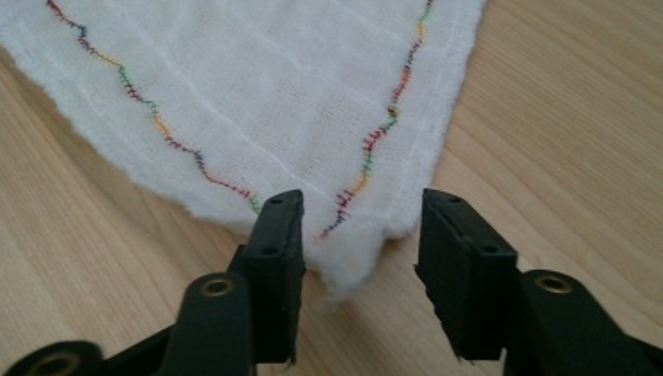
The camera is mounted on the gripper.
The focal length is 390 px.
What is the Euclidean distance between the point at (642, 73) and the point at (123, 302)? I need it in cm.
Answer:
26.6 cm
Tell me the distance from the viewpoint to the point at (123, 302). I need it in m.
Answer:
0.131 m
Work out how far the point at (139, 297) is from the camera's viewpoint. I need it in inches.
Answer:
5.2 in
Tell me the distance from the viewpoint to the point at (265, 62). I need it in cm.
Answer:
18.3 cm
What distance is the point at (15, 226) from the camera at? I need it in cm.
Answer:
14.0 cm
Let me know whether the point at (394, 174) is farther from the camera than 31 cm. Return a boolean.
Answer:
false
